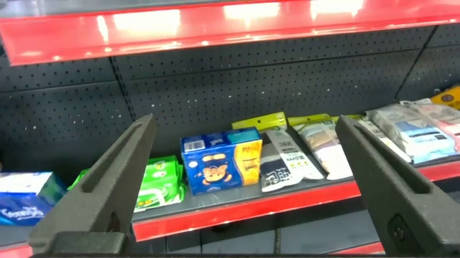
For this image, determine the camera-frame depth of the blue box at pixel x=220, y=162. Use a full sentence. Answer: From the lens, the blue box at pixel x=220, y=162 is about 48.2cm away.
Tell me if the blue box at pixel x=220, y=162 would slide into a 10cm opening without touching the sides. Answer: No
